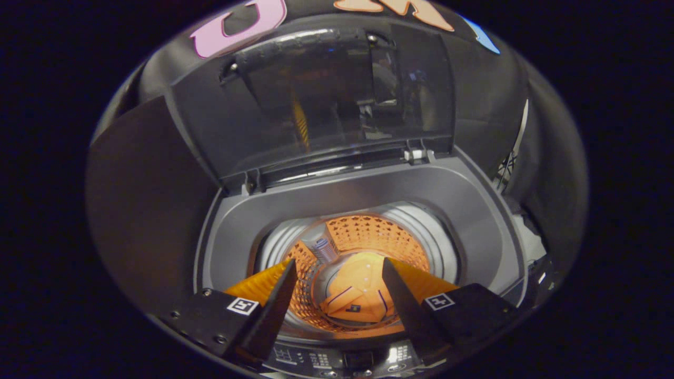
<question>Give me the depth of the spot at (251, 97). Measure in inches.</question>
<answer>Roughly 6.1 inches from the viewpoint.</answer>
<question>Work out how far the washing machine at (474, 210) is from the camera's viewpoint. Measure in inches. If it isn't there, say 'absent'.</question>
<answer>The camera is 6.2 inches from the washing machine at (474, 210).</answer>
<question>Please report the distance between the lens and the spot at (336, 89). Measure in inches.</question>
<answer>It's 6.3 inches away.</answer>
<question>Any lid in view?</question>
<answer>Yes</answer>
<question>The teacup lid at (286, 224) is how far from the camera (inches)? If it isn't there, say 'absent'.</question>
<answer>absent</answer>
